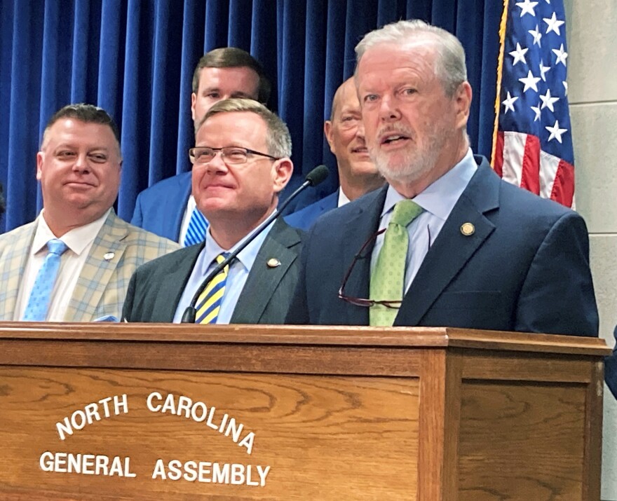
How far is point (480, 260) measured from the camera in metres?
2.30

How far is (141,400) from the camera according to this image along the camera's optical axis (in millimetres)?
1917

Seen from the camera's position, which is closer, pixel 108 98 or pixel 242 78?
pixel 242 78

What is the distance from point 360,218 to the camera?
8.32 ft

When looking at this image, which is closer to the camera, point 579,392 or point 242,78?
point 579,392

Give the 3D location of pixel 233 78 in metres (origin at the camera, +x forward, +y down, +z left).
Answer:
(3.70, -0.57, 0.25)

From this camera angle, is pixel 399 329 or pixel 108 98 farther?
pixel 108 98

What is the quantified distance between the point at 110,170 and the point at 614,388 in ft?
5.69

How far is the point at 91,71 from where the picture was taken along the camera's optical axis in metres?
4.73

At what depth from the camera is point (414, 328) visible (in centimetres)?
173

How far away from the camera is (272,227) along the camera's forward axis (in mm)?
3064

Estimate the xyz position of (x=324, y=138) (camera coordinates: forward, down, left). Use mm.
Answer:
(4113, -413, -58)

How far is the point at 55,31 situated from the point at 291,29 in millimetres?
1179

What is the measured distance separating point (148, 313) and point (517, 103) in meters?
1.36

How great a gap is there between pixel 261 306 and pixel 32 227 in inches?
42.7

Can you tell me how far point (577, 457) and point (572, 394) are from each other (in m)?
0.11

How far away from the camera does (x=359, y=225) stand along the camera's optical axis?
2514 millimetres

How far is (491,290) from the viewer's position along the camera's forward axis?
2242mm

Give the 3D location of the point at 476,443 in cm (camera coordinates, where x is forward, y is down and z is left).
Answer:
(176, 30, -26)

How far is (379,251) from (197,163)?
0.92 meters

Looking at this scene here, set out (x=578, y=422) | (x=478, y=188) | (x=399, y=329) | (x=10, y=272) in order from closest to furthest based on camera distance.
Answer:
(x=399, y=329), (x=578, y=422), (x=478, y=188), (x=10, y=272)

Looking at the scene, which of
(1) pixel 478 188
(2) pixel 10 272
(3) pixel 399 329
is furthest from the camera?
(2) pixel 10 272

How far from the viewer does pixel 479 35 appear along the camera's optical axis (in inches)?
150
